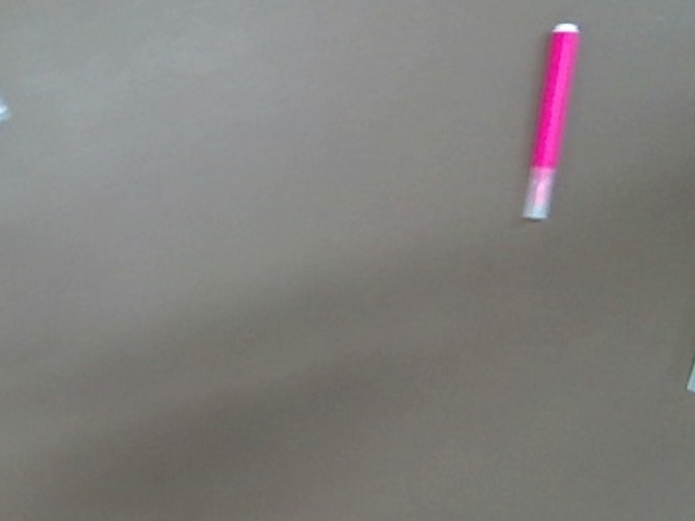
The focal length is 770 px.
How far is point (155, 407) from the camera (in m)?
0.533
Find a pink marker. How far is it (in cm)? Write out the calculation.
Pixel: (563, 50)
Endpoints: (536, 217), (567, 24)
Apparent span = √((567 - 536)² + (217 - 24)²) = 195 px
Actual span ≈ 13.1 cm
Depth = focal length · actual span / apparent span = 770 · 13.1 / 195 = 51.7 cm
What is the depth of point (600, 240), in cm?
54.3
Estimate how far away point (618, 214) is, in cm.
54.2
